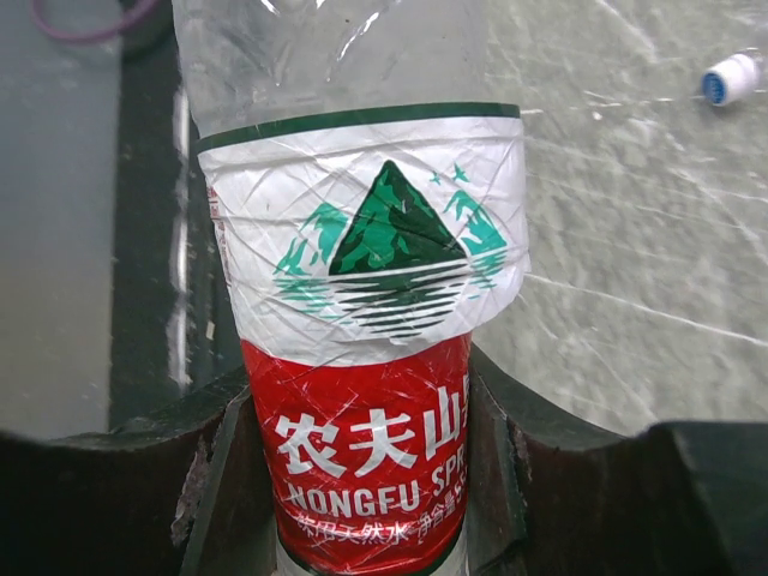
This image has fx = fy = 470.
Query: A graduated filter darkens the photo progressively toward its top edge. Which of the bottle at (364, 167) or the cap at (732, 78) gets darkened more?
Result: The cap
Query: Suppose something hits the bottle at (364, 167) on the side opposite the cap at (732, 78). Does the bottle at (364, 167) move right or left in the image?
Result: Right
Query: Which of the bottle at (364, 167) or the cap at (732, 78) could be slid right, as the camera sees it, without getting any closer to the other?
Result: The cap
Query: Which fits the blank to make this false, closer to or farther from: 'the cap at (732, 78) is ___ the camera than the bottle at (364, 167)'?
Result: Closer to
